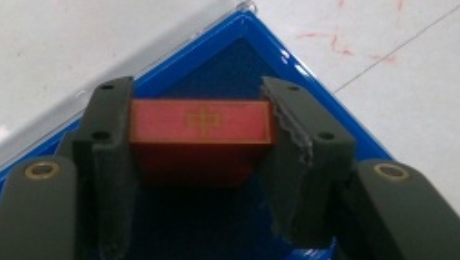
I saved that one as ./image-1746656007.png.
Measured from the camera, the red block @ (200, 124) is 9.8cm away.
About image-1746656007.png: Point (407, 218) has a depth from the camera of 6.9cm.
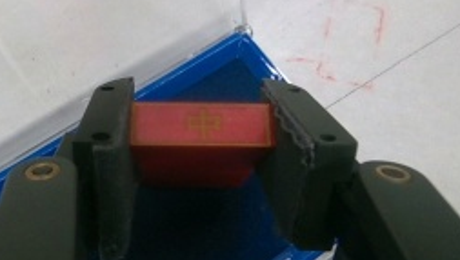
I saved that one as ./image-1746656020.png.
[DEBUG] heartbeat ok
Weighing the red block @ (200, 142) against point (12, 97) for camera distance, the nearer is the red block @ (200, 142).
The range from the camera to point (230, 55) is 15.5cm.
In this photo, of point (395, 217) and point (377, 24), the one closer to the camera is point (395, 217).
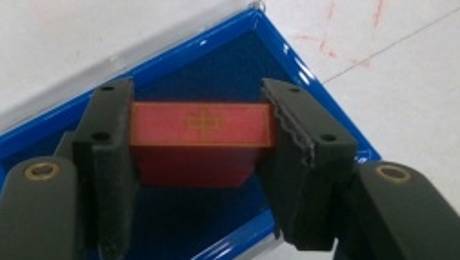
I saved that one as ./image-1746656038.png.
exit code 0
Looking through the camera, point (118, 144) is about 7.9cm away.
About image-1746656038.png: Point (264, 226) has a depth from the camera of 14.3cm.
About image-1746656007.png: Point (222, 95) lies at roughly 13.6cm from the camera.
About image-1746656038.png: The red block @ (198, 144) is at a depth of 9.7cm.
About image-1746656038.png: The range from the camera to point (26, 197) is 6.4cm.
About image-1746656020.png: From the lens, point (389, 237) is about 6.6cm away.
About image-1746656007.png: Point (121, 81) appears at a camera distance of 10.6cm.
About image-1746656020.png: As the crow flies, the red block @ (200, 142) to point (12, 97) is 10.1cm.
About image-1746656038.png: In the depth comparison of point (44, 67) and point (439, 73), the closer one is point (44, 67).
